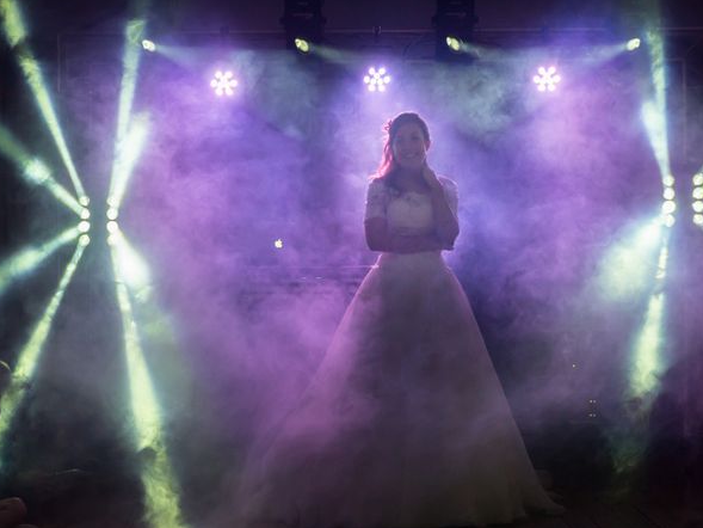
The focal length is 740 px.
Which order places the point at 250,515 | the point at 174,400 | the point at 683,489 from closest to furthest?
1. the point at 250,515
2. the point at 683,489
3. the point at 174,400

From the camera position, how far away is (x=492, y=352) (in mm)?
5317

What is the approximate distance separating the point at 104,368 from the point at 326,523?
2.57 m

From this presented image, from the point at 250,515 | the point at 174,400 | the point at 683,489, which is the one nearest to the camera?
the point at 250,515

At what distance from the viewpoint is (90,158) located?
5.34 meters

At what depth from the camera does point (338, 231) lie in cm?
580

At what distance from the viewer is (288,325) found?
515cm

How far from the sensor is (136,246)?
539 centimetres

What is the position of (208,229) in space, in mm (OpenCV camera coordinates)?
(-1085, -258, 5628)

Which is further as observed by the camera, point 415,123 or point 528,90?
point 528,90

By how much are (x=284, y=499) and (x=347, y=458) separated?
330mm

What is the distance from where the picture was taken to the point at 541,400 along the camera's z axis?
5.05 metres

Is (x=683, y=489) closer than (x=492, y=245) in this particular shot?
Yes

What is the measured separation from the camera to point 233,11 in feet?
18.9

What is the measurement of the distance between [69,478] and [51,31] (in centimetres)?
322

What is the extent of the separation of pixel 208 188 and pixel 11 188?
1.39m

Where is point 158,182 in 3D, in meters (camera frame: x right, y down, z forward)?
(-1.43, -0.60, 5.49)

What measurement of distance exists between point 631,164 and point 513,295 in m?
1.28

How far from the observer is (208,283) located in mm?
5425

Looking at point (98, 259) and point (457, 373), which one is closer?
point (457, 373)

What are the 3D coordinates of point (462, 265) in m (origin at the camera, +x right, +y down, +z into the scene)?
(0.84, 0.01, 5.59)

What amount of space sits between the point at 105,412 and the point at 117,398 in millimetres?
152

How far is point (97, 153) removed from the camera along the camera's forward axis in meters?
5.35
